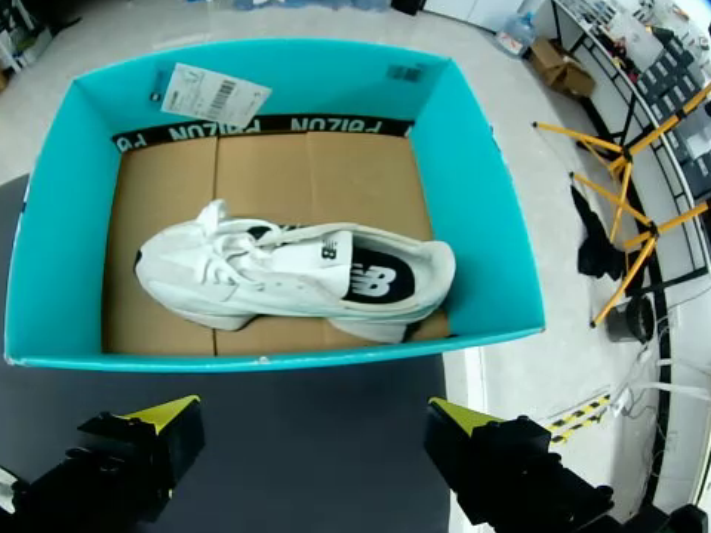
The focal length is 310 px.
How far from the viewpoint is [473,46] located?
190.0 cm

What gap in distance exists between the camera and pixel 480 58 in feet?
6.08

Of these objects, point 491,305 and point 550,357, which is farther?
point 550,357

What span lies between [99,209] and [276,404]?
11.79 inches

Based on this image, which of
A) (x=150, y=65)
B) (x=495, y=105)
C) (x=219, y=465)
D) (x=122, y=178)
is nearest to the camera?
(x=150, y=65)

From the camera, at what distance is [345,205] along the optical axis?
14.10 inches

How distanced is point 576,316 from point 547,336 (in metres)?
0.29

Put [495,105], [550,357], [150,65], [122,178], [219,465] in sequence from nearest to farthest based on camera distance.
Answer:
[150,65] < [219,465] < [122,178] < [550,357] < [495,105]

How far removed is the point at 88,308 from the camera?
23.5 cm

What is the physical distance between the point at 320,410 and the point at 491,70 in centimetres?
245.4

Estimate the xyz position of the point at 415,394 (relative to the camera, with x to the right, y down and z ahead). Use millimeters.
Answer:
(68, 138, 319)

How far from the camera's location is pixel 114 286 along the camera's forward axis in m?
0.27

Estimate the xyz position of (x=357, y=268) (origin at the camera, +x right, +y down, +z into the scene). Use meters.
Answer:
(0.002, 0.002, 0.293)

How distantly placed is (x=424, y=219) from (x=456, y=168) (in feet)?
0.28

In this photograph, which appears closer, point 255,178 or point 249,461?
point 249,461

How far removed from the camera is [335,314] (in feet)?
0.78

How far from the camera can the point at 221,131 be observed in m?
0.34

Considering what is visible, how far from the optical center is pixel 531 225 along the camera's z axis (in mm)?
1430

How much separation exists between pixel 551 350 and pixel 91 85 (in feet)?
5.67

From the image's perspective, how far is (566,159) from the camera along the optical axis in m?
1.71

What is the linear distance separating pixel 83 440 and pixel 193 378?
9.99 inches

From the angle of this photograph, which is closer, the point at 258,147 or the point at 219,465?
the point at 219,465

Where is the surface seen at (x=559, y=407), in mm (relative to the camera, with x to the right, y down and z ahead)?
(1040, 659, 1201)
